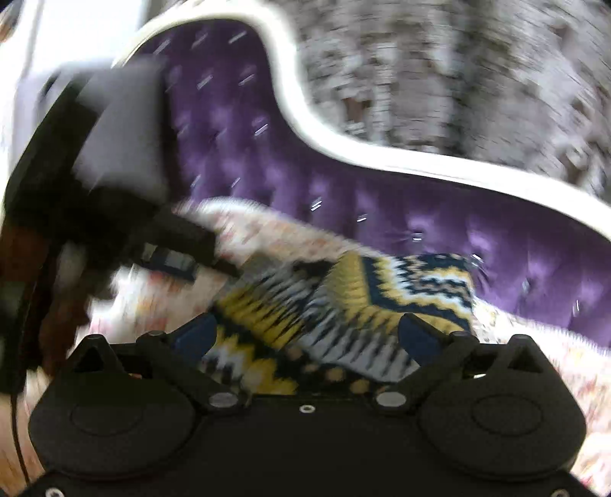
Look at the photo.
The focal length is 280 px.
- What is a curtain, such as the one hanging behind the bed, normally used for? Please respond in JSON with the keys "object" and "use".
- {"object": "curtain", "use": "covering a window to block light and provide privacy"}
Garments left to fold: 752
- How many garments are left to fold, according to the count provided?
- 752 garments
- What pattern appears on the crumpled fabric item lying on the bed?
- Zigzag-like bands
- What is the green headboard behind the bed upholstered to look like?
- The headboard is purple rather than green, and it has a tufted, buttoned look.
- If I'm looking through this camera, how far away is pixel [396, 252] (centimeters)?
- The depth is 41.5 cm.
